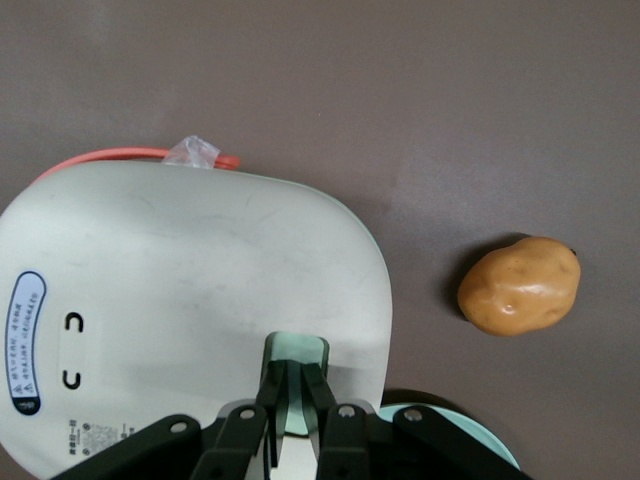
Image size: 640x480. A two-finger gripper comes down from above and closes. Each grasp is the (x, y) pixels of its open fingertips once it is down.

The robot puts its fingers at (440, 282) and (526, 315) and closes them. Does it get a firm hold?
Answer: No

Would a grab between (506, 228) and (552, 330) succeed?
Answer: Yes

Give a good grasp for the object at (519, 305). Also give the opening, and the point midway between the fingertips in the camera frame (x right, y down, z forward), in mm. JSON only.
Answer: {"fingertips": [[498, 233], [533, 335]], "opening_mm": 86, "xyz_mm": [150, 35, 301]}

